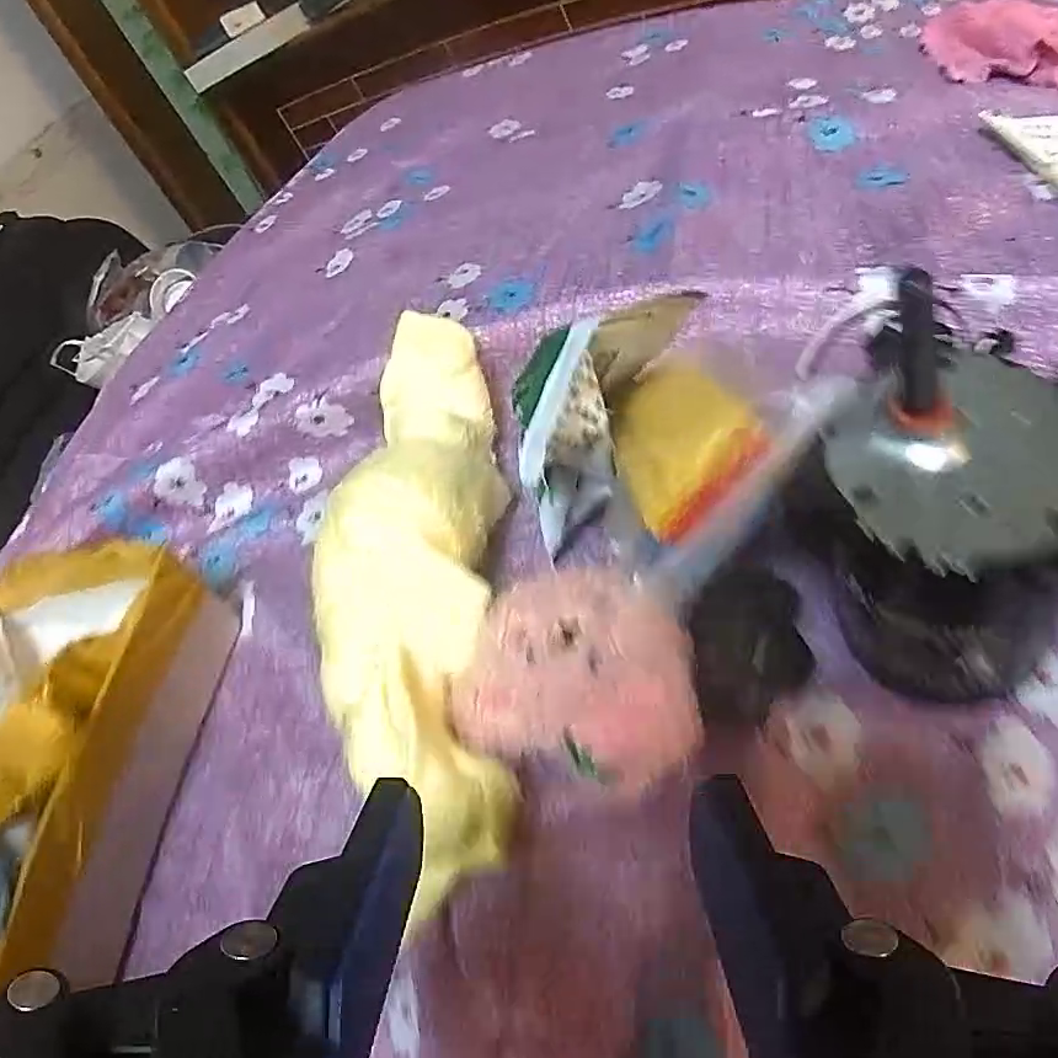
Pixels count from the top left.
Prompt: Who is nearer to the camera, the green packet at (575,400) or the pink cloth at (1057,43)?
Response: The green packet.

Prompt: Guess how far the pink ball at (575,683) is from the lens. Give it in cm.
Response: 15.6 centimeters.

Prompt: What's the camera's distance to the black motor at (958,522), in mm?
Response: 114 millimeters.

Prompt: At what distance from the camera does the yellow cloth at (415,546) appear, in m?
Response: 0.178 meters.

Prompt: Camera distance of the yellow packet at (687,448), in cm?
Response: 14.4 centimeters.

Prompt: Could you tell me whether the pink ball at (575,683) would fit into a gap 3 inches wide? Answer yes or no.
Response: Yes.

